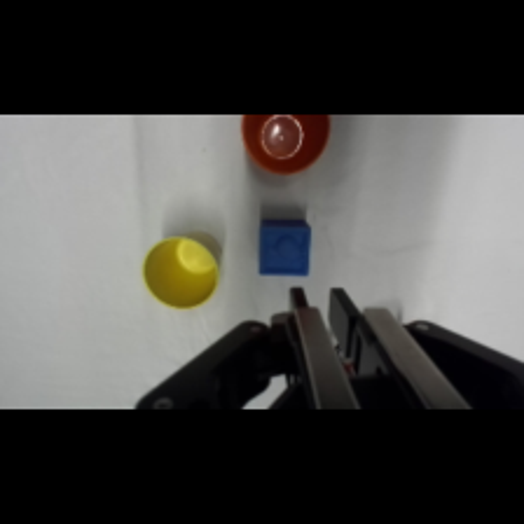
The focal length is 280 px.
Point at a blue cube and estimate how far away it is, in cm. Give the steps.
Position in the image: (286, 246)
Endpoints: (260, 246), (309, 246)
Size in the image = 309 − 260 = 49 px
Real size ≈ 5.6 cm
Depth = focal length × real size ÷ size in the image = 280 × 5.6 ÷ 49 = 32.0 cm
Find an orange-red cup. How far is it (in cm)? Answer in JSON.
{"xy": [284, 141], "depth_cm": 32.9}
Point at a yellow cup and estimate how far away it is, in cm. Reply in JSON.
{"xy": [181, 272], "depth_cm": 36.5}
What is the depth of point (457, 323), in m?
0.403
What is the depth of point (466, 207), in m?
0.356
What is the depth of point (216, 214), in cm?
35.8
